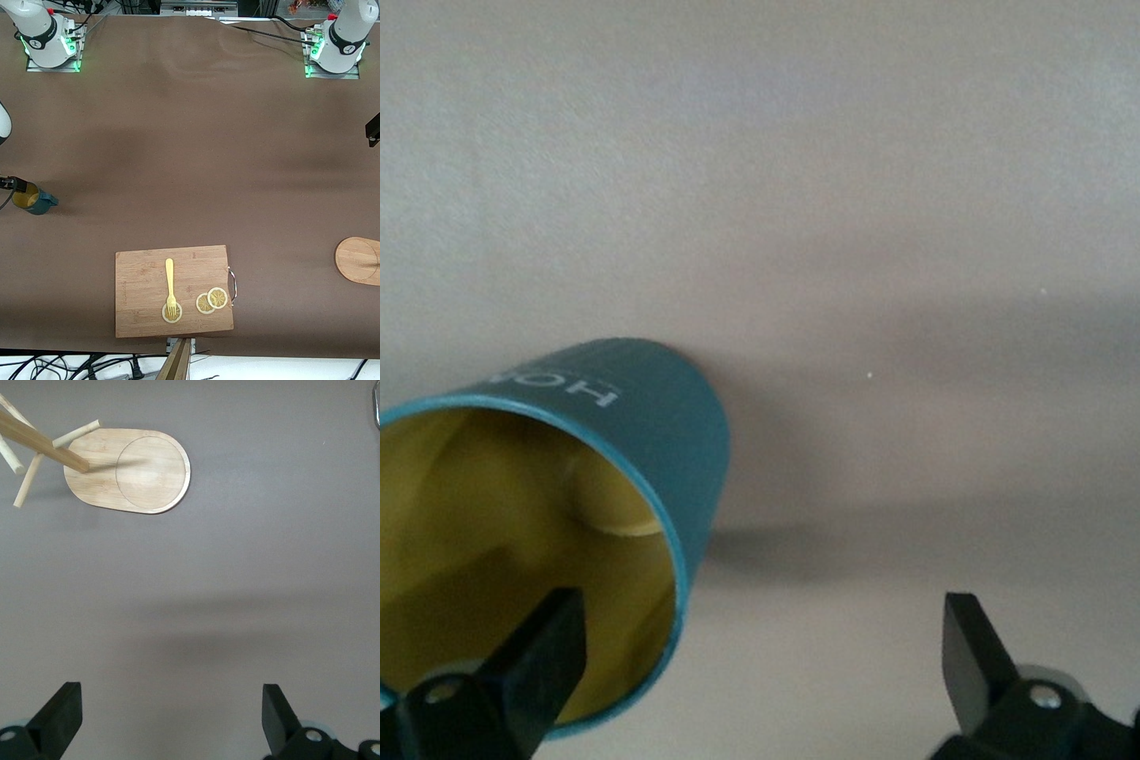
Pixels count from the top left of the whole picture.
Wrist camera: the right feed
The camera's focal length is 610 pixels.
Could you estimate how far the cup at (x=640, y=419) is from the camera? 14.6 cm
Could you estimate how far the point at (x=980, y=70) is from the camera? 18.5 cm
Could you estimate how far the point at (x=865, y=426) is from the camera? 21.4 cm
